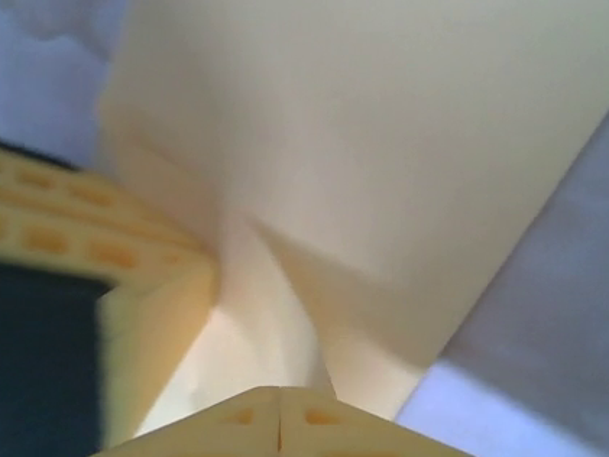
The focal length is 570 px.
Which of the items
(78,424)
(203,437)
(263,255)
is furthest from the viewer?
(263,255)

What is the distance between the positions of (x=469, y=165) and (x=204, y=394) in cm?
8.6

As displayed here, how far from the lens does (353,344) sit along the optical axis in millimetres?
113

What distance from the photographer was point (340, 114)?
10.1 centimetres

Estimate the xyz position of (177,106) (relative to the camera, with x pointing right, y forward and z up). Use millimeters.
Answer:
(-27, 120, 26)

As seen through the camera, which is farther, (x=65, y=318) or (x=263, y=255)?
(x=263, y=255)

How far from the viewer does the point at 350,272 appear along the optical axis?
10.9 cm

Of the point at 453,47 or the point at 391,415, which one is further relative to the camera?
the point at 391,415

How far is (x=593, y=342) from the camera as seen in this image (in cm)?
9.0

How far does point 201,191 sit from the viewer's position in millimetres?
123

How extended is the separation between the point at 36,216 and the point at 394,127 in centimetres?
6.4

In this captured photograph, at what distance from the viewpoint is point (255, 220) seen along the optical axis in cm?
11.8

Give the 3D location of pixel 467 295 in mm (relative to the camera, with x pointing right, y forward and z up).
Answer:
(28, 98, -11)

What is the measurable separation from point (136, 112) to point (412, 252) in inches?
2.75

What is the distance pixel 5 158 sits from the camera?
0.11 metres

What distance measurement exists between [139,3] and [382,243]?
0.07m

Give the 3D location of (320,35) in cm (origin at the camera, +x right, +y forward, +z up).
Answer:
(0.3, 9.9, 3.4)

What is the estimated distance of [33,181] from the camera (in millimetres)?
111

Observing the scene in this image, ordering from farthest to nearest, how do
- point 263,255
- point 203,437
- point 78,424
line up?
point 263,255 → point 78,424 → point 203,437

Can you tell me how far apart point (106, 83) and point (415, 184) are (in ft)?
0.25

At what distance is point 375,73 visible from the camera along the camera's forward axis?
9.6 cm

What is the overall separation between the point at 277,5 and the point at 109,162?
0.197ft
